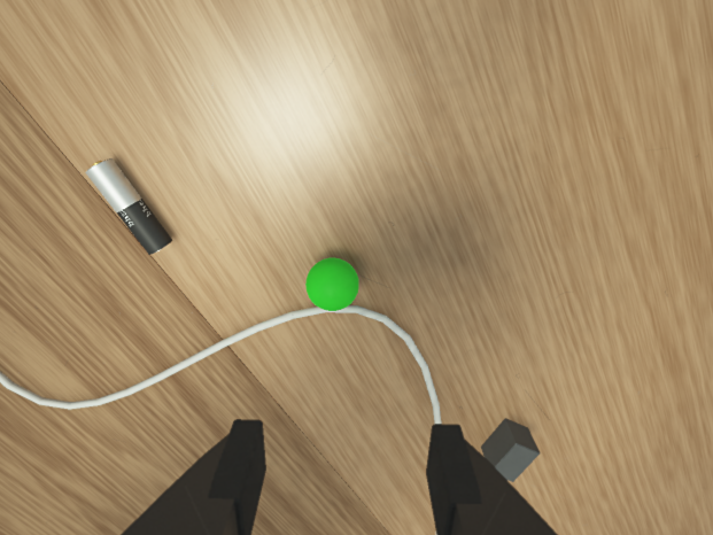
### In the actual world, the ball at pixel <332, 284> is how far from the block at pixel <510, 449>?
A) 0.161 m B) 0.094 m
A)

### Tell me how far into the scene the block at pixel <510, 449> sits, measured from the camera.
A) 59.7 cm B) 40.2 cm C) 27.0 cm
C)

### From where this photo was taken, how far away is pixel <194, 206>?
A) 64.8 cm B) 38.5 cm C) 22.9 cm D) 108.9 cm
C)

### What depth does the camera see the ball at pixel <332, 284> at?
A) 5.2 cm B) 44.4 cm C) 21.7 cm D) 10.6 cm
C)

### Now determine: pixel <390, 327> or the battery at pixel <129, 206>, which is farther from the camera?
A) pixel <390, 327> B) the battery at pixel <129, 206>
A)

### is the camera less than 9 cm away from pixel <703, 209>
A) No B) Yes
A)

